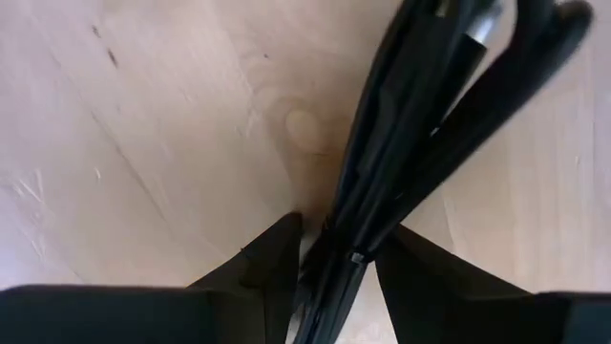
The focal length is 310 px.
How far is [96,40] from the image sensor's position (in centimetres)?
9.0

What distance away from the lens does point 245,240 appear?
113 millimetres

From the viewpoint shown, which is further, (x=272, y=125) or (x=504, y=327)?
(x=272, y=125)

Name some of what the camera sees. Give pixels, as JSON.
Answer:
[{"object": "cable", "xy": [358, 229]}]

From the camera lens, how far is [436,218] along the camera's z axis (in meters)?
0.107

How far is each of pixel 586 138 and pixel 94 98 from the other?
0.507 ft

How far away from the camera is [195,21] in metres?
0.088

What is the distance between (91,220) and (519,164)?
153mm

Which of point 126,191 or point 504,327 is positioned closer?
point 504,327

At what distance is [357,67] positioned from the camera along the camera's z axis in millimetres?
88

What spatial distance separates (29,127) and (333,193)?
0.104 metres

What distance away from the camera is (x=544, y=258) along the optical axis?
11.2cm

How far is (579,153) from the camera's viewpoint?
96mm

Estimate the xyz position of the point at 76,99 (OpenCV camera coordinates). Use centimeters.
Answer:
(-7.4, -2.4, 9.8)

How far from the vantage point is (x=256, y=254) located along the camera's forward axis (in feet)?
0.241

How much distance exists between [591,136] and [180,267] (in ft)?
0.486

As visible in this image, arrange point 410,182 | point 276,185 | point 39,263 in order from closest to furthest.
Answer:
point 410,182, point 276,185, point 39,263

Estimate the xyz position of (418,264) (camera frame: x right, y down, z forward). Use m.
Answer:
(0.025, 0.020, 0.070)
